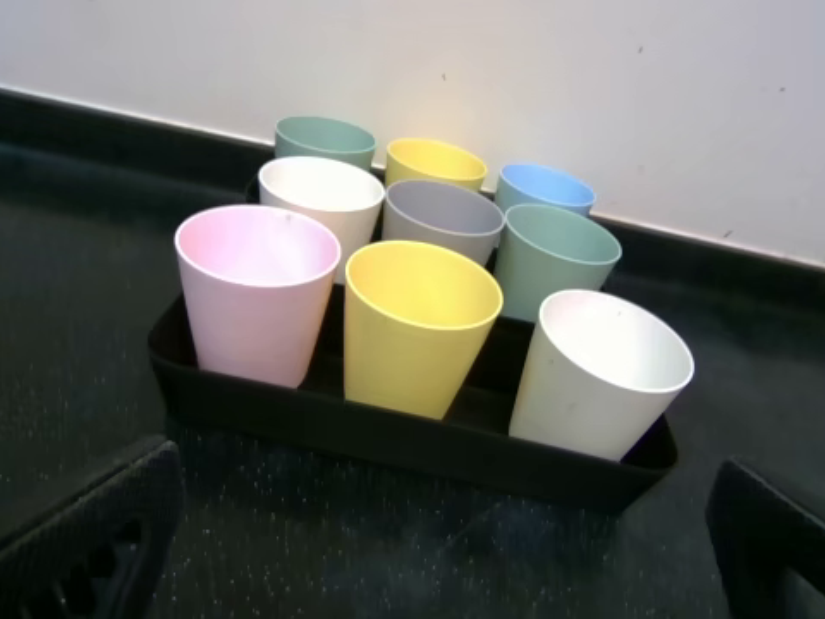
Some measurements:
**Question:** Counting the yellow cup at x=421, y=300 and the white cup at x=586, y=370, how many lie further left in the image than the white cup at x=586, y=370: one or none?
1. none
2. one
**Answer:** 2

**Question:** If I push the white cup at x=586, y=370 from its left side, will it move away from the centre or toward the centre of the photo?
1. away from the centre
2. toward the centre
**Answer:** 1

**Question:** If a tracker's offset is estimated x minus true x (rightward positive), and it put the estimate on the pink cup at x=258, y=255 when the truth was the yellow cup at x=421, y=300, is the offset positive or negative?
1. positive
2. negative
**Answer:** 2

